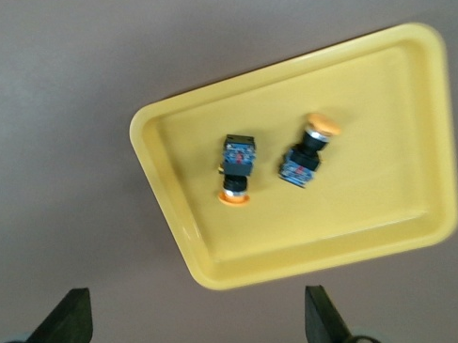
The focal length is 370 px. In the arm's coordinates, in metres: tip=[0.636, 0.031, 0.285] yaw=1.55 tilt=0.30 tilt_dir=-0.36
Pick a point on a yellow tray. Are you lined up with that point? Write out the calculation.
Yellow tray: pixel (382, 196)
Spot straight below the gripper: (235, 118)
Error right in the image ≈ 0.181 m
Error up in the image ≈ -0.098 m
Image right, in the arm's axes = (cos(yaw), sin(yaw)) = (cos(1.55), sin(1.55)) = (0.021, 1.000)
Image up, in the arm's axes = (-sin(yaw), cos(yaw)) = (-1.000, 0.021)
Move = error right · image right + error up · image up = 0.181 · (0.021, 1.000) + (-0.098) · (-1.000, 0.021) = (0.102, 0.179) m
Goal = tip + move = (0.636, 0.031) + (0.102, 0.179) = (0.738, 0.210) m
Length of the move = √(0.102² + 0.179²) = 0.206 m
Lined up (within 0.02 m)? 0.206 ≥ 0.02, so no
